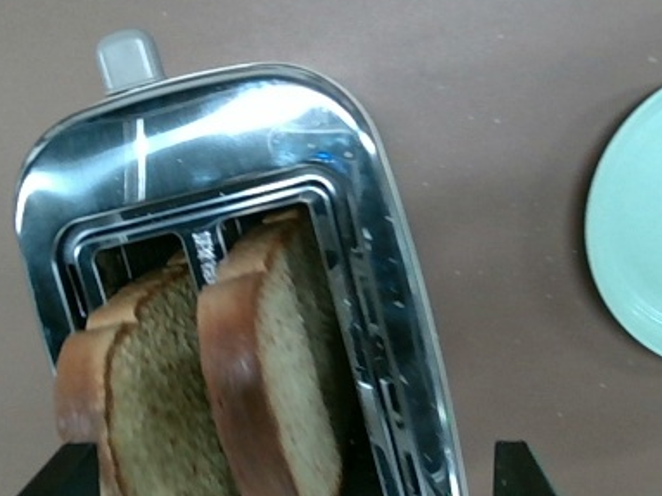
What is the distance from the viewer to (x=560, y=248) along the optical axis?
0.441m

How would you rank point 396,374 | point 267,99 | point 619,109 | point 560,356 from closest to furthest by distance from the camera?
1. point 267,99
2. point 396,374
3. point 619,109
4. point 560,356

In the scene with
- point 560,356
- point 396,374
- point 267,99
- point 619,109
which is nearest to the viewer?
point 267,99

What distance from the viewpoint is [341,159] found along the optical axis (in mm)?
253

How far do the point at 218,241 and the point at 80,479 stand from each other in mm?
129

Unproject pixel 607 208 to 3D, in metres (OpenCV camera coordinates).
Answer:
(0.176, -0.025, 0.421)

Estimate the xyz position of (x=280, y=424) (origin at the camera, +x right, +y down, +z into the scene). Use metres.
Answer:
(-0.017, 0.059, 0.230)

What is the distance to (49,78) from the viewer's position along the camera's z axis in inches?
17.02

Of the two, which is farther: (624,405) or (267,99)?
(624,405)

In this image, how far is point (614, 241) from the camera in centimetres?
42.8

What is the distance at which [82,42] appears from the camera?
0.427 metres

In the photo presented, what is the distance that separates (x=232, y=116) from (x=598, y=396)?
0.340 m

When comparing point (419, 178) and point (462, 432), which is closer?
point (419, 178)

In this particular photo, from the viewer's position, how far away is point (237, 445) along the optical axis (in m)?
0.220

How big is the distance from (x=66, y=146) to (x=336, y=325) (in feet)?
0.441

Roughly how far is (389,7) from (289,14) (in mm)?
64

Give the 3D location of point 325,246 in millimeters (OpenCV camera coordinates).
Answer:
(-2, -1, 262)

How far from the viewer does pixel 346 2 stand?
415 millimetres

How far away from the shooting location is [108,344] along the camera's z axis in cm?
23.7

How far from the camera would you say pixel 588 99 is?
421 mm

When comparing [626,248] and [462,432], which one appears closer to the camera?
[626,248]

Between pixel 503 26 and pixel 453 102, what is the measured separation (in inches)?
2.24

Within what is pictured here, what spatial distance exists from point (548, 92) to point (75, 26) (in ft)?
1.011
